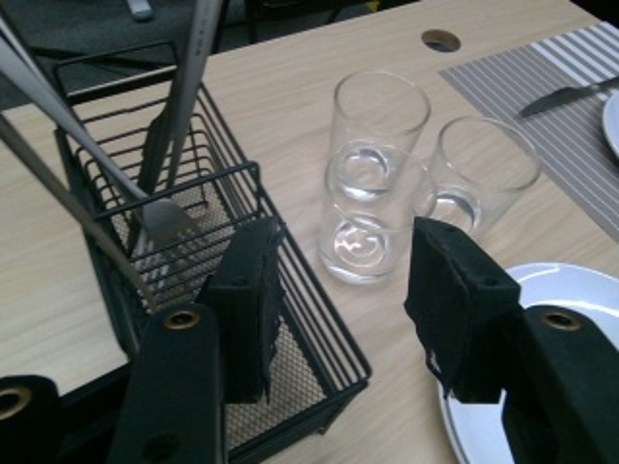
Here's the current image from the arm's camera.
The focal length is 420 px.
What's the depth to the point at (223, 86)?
44.0 cm
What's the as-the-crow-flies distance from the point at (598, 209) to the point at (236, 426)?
36.7 cm
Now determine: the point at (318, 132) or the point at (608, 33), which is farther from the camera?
the point at (608, 33)
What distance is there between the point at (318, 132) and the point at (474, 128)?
15.1 cm
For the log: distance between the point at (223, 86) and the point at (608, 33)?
52.2 cm
